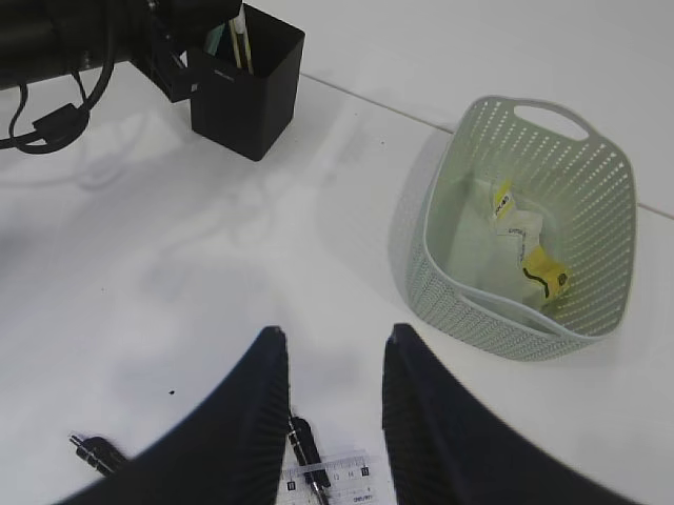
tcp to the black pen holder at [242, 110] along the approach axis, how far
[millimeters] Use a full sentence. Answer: In the gripper's forward direction, the gap from the tips to the black pen holder at [242, 110] measures 349 mm.
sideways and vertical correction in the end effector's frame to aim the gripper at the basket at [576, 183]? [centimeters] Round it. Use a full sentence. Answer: The in-plane displacement from the gripper axis to the basket at [576, 183] amounts to 23 cm to the right and 9 cm down.
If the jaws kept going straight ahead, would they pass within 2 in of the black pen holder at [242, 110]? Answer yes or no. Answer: no
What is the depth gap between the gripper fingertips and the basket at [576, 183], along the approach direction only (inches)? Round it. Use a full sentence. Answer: Counting only the direction the gripper points, the basket at [576, 183] is ahead of the jaw tips by 14 in.
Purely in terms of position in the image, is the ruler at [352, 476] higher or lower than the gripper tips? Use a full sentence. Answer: In the image, the ruler at [352, 476] appears lower than the gripper tips.
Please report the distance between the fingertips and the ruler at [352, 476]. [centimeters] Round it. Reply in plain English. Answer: Straight-line range from the fingertips to the ruler at [352, 476]: 27 cm.
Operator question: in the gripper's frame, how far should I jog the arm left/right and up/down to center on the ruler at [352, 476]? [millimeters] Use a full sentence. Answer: The alignment correction needed for the ruler at [352, 476] in gripper coordinates is 14 mm to the right and 221 mm down.
